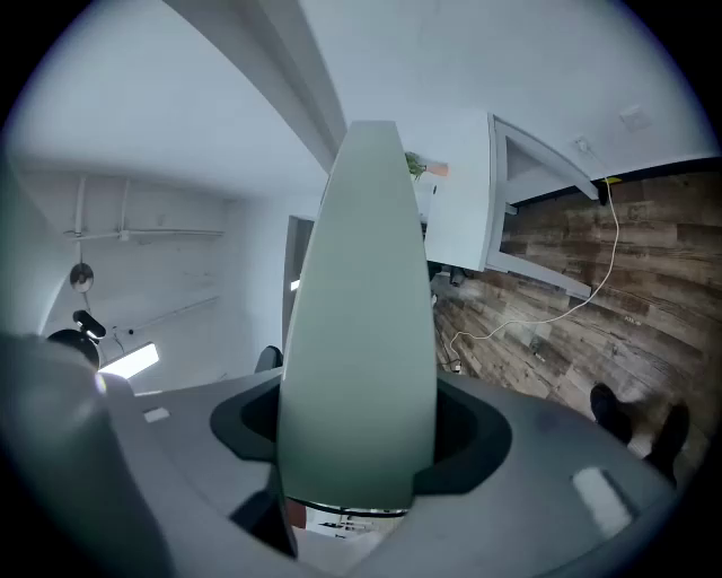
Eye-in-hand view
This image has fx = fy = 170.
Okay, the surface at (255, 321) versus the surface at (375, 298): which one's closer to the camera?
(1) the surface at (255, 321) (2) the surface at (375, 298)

2

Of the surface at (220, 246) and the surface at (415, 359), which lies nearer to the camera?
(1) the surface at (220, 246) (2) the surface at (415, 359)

2

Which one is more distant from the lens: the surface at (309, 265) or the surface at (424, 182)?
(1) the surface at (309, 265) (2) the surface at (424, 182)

2

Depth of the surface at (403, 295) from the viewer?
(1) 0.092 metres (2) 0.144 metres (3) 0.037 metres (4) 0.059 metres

1

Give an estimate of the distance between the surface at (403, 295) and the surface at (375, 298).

0.016 metres

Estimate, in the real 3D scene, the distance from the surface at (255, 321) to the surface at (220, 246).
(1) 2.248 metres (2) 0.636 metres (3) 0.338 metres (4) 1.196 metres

4

